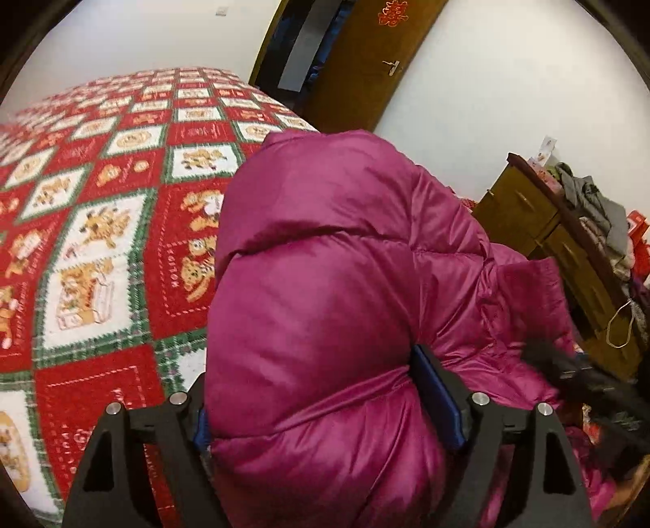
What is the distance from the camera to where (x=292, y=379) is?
0.067 metres

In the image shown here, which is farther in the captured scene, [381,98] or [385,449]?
[381,98]

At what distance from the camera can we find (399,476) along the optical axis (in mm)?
59

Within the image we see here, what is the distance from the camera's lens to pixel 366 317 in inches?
3.19

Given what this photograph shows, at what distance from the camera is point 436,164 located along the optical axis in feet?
5.652

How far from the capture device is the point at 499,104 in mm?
1120

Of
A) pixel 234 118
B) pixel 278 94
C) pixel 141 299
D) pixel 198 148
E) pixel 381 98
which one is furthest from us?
pixel 278 94

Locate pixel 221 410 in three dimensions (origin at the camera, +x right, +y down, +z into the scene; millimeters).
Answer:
(-32, 40, 65)

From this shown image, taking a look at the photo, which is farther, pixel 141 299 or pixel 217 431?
pixel 141 299

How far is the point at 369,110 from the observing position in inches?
77.08

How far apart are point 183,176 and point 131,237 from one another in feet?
0.310

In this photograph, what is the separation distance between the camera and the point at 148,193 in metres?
0.175

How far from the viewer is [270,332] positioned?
0.230 feet

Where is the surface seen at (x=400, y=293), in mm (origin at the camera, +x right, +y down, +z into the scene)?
(27, 5, 91)

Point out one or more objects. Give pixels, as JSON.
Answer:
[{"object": "wooden dresser", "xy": [548, 228]}]

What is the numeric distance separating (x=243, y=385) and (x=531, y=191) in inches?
51.53

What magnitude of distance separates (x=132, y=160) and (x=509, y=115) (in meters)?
1.974

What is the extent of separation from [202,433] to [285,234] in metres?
0.071
